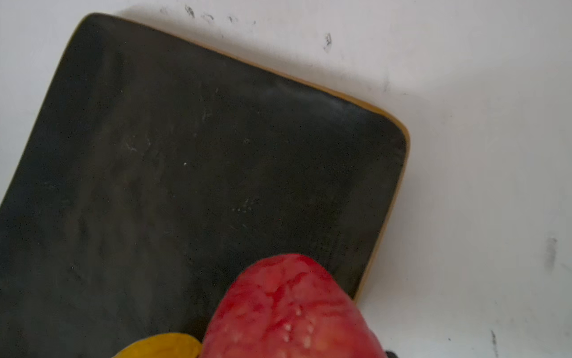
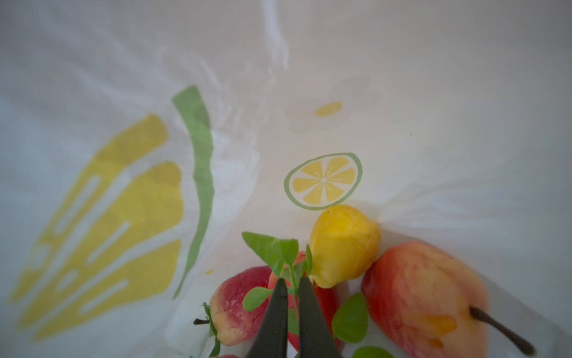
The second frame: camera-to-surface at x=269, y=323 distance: 6.6 centimeters
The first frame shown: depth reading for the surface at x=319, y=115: 14.1 centimeters
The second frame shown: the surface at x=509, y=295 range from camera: 11.1 centimeters
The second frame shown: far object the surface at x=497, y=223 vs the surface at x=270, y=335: The surface at x=497, y=223
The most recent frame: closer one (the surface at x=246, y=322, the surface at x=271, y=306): The surface at x=271, y=306
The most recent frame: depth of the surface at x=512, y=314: 10.6 centimeters
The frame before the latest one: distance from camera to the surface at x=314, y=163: 14.0 centimeters
